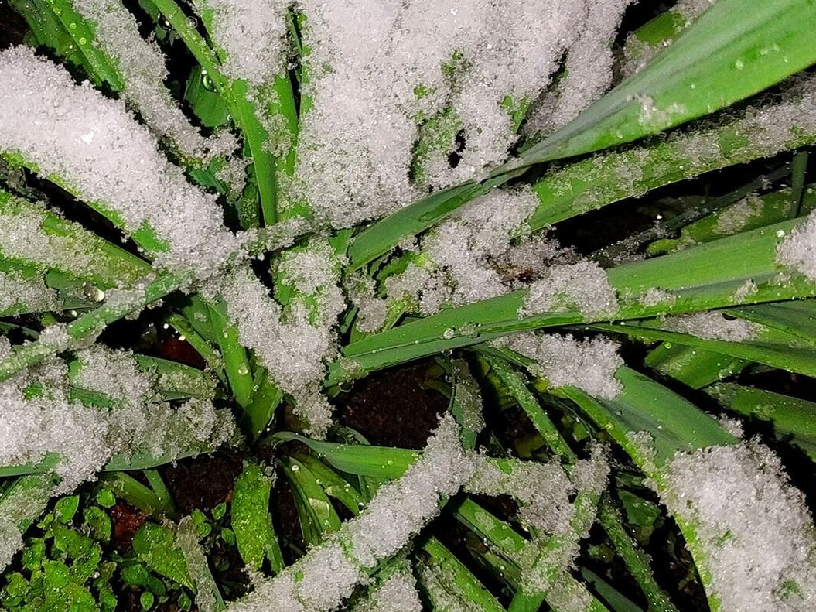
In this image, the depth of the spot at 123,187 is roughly 28.2 centimetres.
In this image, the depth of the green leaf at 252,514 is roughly 31.3 centimetres.
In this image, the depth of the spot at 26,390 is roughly 27.3 centimetres.
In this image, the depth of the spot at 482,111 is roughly 29.1 centimetres.
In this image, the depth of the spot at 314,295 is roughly 30.6 centimetres.
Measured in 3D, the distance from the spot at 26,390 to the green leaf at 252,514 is 8.8 centimetres.
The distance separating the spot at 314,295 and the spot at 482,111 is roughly 7.6 centimetres.
